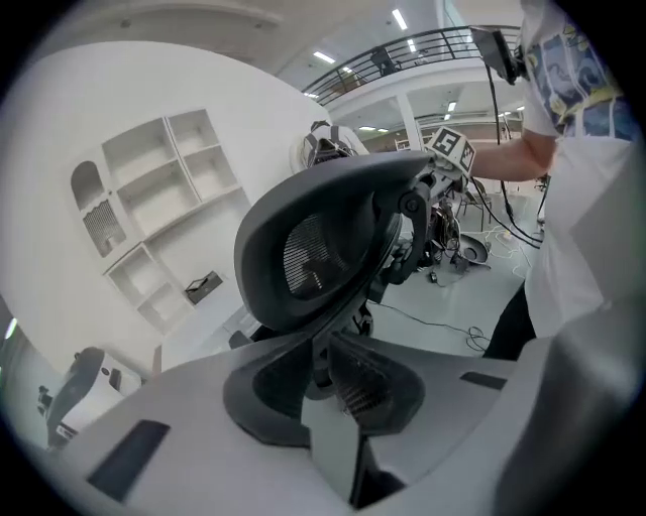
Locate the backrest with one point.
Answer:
(313, 252)

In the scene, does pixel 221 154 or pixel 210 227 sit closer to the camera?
pixel 221 154

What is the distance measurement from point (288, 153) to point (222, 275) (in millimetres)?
1286

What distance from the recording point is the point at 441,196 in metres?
0.264

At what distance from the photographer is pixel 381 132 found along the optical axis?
4758mm

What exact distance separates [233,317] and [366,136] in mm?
7110

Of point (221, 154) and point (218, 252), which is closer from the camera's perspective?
point (221, 154)

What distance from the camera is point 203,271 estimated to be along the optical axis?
3.254ft

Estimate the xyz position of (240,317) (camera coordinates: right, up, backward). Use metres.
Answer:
(-0.395, -0.294, -0.660)

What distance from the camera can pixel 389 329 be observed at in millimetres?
1089

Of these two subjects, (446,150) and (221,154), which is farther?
(221,154)

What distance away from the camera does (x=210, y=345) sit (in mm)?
545

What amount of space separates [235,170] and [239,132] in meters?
0.372

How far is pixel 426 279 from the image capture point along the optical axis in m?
1.347

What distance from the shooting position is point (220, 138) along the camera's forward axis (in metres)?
0.784

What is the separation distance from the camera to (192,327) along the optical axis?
2.101ft

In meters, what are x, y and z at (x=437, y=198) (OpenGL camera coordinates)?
(0.247, 0.128, -0.267)

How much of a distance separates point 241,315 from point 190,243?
739 millimetres
